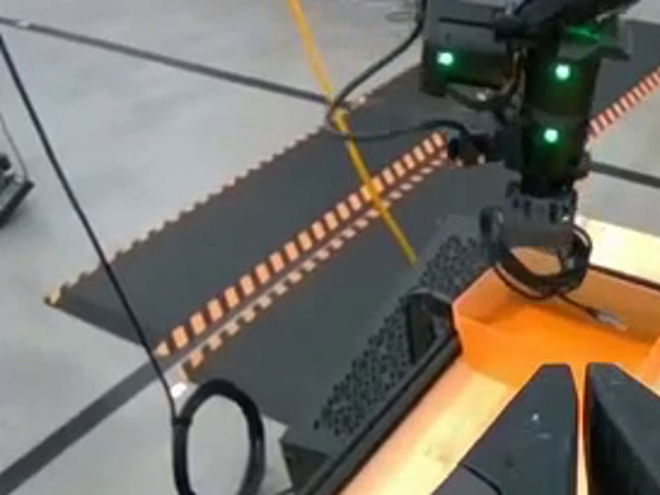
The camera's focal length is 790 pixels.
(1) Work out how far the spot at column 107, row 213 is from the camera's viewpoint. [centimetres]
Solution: 274.8cm.
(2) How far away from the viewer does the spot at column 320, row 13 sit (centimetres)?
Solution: 417.5cm.
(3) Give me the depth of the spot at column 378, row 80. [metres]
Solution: 3.420m.
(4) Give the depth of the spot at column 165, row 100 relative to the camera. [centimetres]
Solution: 346.1cm.
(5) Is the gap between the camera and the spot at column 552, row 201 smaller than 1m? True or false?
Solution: True.
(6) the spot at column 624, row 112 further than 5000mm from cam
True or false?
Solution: False.
